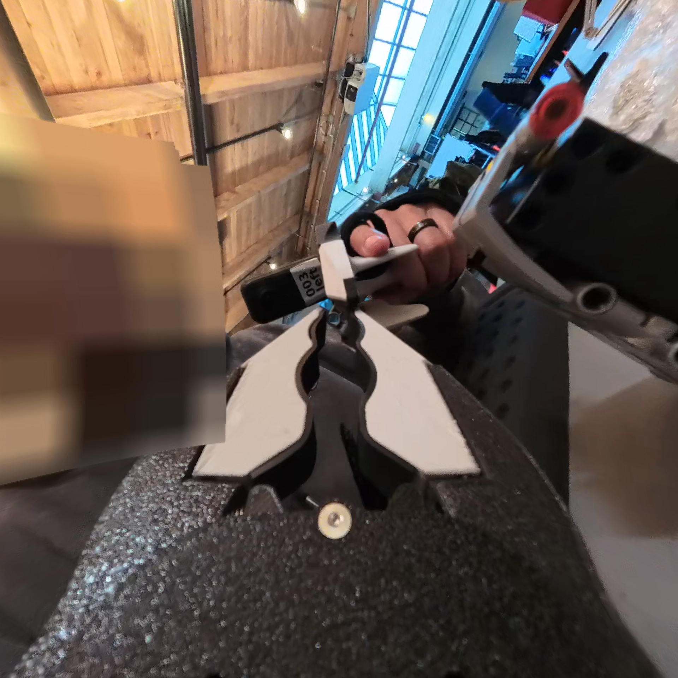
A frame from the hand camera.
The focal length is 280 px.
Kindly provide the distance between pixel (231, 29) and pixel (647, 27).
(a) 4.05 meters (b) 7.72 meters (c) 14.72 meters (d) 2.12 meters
(a) 4.05 meters
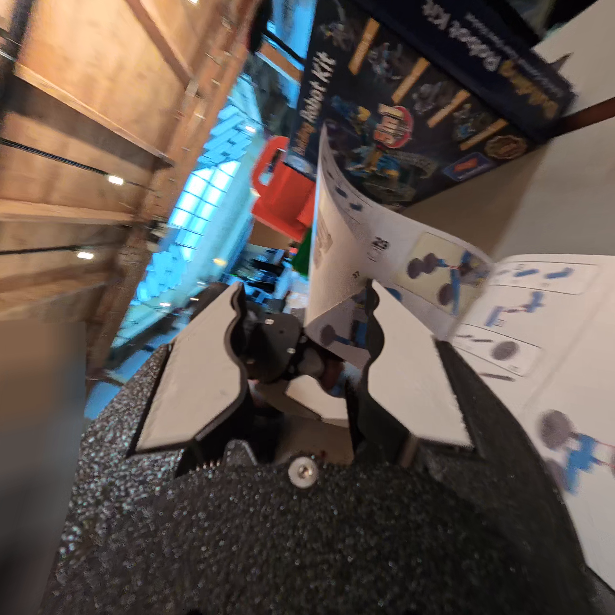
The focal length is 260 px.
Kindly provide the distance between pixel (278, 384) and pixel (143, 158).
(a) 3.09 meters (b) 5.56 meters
(b) 5.56 meters
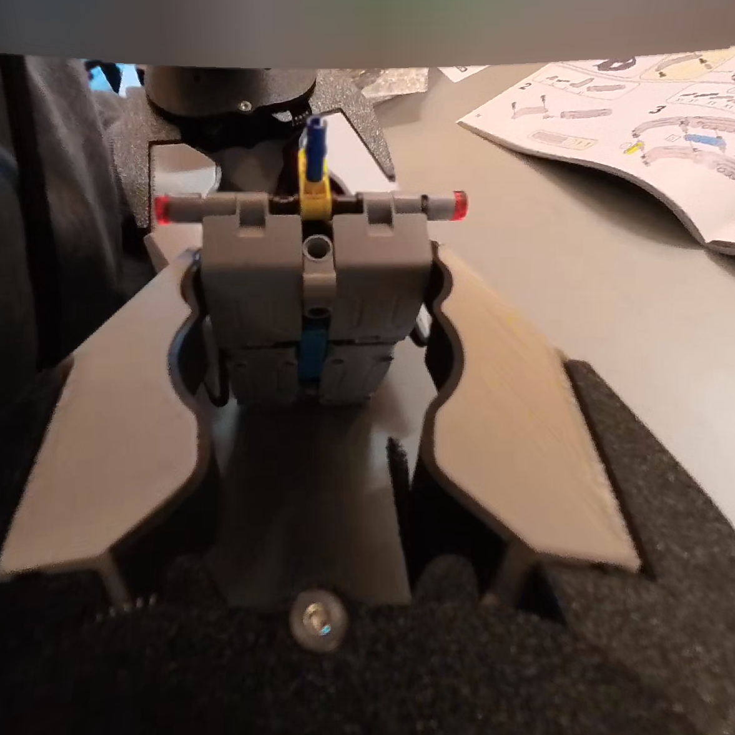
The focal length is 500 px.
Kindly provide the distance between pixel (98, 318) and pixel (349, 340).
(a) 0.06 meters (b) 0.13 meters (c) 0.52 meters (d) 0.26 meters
(b) 0.13 meters
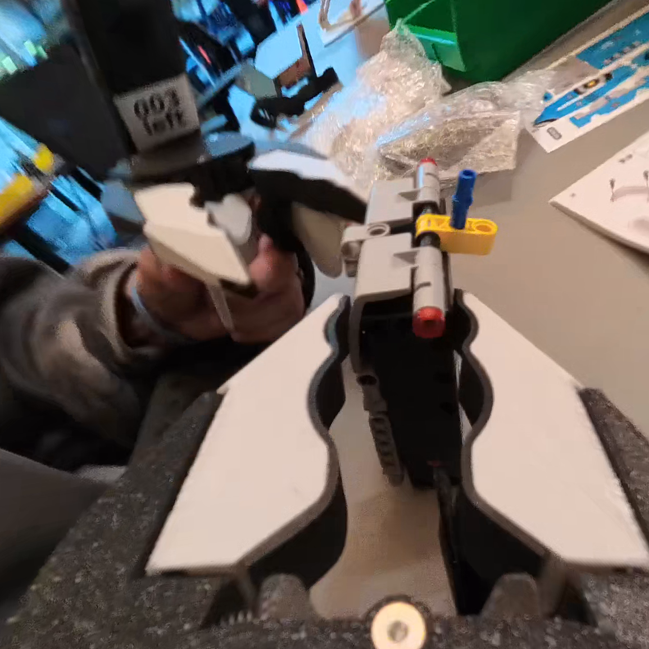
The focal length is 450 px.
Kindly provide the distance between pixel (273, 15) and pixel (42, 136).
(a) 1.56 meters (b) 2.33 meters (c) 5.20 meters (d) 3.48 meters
(b) 2.33 meters
